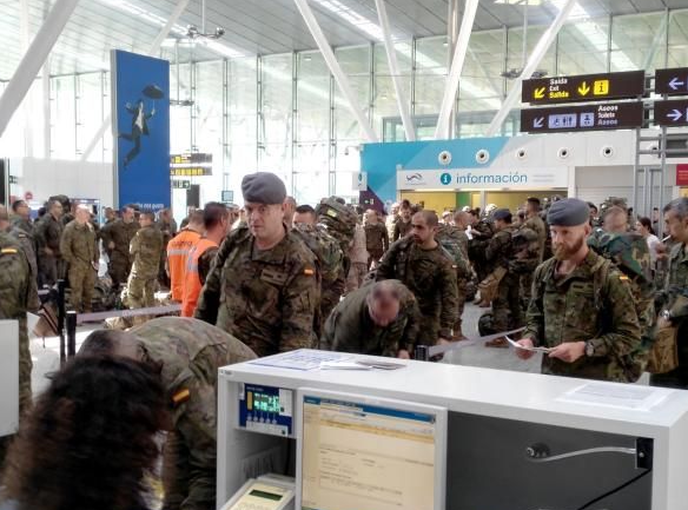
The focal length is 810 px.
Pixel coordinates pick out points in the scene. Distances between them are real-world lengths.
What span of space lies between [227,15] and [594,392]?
19.6m

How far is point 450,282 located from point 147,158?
252cm

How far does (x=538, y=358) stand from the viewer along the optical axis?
7.14 meters

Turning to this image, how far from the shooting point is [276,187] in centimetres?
344

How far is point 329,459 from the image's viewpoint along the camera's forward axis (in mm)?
2107

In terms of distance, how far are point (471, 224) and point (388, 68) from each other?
12500 millimetres

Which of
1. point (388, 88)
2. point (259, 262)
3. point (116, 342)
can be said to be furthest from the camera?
point (388, 88)

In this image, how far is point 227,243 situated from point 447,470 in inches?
72.7

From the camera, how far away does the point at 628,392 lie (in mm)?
2023

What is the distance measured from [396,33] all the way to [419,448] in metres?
20.9

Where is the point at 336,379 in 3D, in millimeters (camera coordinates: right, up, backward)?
(-21, -327, -2121)

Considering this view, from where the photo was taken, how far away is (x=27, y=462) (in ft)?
3.96

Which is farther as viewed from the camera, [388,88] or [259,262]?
[388,88]

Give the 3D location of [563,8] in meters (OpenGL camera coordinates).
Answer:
(4.08, 4.59, -15.41)

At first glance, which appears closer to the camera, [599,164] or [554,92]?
[554,92]

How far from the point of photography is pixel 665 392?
6.69ft

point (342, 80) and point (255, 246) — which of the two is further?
point (342, 80)

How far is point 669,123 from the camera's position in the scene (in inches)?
338

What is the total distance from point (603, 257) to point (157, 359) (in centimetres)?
246

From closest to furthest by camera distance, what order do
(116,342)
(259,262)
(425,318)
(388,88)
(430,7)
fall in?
(116,342) → (259,262) → (425,318) → (430,7) → (388,88)

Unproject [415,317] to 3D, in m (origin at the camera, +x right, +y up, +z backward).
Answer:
(0.36, -0.31, -4.10)

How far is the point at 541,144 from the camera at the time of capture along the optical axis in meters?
16.7

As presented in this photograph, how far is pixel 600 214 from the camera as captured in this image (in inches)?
385
